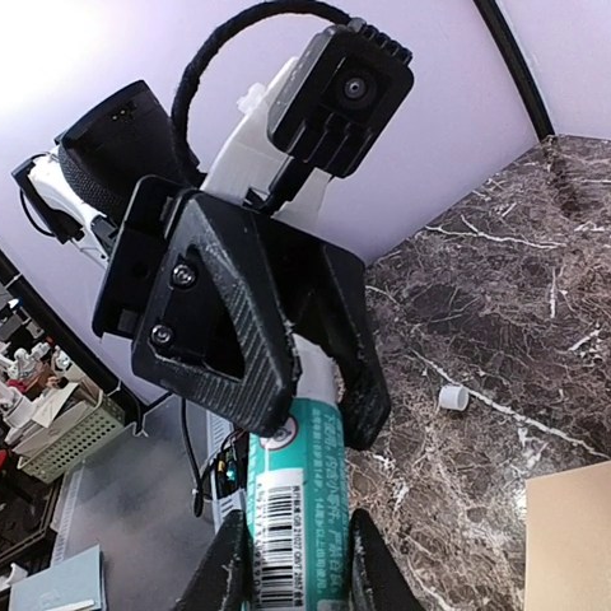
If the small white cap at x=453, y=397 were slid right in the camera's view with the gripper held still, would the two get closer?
No
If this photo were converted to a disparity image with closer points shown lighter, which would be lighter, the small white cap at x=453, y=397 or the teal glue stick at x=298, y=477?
The teal glue stick
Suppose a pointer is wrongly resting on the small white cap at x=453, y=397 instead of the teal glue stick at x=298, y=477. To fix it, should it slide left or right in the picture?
Left
